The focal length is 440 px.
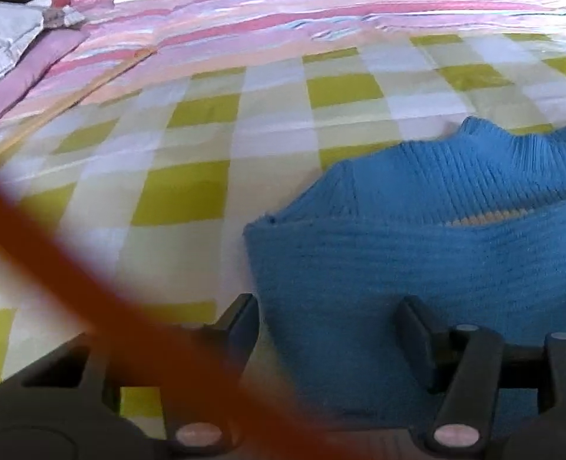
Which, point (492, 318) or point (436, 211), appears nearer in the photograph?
point (492, 318)

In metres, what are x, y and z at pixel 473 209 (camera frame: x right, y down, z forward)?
(0.093, -0.010, 0.201)

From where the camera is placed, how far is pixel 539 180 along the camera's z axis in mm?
210

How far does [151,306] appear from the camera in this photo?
0.650ft

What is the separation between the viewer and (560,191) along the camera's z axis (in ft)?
0.66

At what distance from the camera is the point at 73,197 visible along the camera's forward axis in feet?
0.91

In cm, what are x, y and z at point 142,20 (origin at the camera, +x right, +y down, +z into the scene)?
(-25.8, -36.5, 69.0)

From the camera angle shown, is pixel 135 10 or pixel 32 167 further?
pixel 135 10

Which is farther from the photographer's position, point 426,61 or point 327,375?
point 426,61

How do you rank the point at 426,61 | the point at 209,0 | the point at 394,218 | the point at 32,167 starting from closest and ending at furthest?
the point at 394,218 < the point at 32,167 < the point at 426,61 < the point at 209,0

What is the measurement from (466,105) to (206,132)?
195 millimetres

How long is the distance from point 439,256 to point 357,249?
35 mm

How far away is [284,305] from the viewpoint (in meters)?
0.17

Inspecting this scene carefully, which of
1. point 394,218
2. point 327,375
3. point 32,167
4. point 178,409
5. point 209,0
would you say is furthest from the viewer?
point 209,0

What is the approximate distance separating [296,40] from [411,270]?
0.38 meters

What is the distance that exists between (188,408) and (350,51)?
411mm

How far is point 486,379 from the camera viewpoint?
7.4 centimetres

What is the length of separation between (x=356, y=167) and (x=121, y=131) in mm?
214

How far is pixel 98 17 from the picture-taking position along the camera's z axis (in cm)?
76.4

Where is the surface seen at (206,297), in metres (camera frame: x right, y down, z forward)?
(-0.036, 0.031, 0.200)

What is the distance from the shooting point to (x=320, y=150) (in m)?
0.28

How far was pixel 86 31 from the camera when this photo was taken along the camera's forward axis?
0.68 meters

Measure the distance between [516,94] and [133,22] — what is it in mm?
650
